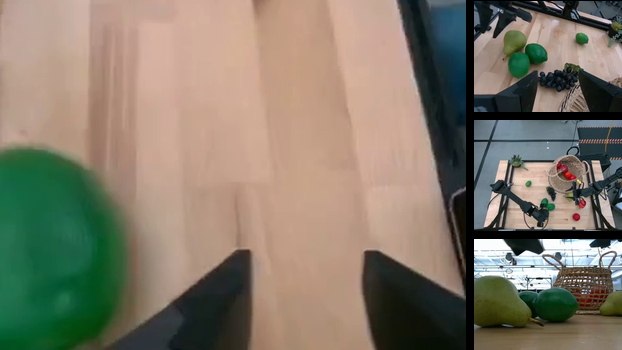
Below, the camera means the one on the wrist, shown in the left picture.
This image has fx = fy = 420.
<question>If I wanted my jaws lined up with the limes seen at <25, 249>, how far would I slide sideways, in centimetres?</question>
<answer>left by 9.1</answer>
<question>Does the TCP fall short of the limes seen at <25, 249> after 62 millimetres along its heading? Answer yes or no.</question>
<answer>No.</answer>
